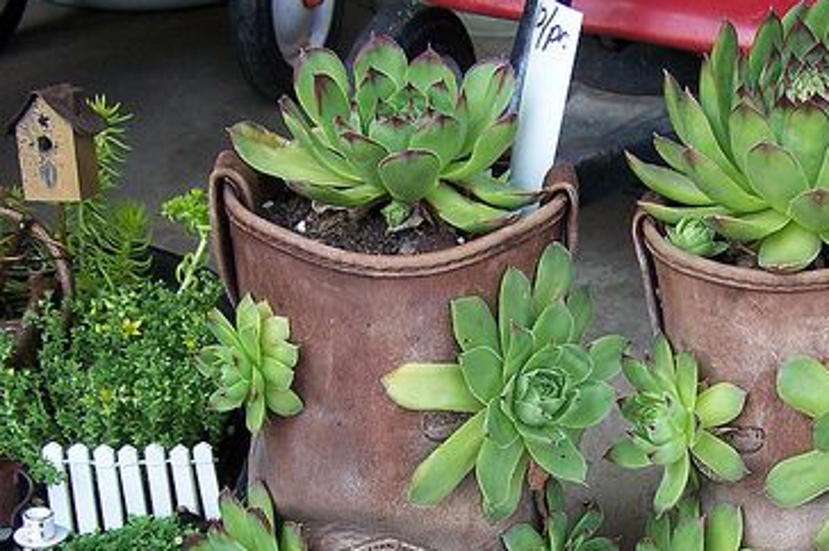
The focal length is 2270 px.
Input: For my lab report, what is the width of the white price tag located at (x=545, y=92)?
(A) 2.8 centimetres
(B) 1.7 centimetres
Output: (B) 1.7 centimetres
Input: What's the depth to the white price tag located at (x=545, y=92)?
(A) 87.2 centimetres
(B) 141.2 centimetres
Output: (A) 87.2 centimetres
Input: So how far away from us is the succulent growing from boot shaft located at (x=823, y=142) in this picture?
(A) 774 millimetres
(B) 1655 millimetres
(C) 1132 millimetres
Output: (A) 774 millimetres
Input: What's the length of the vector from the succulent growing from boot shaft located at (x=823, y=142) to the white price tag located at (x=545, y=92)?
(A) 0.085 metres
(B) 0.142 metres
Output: (B) 0.142 metres
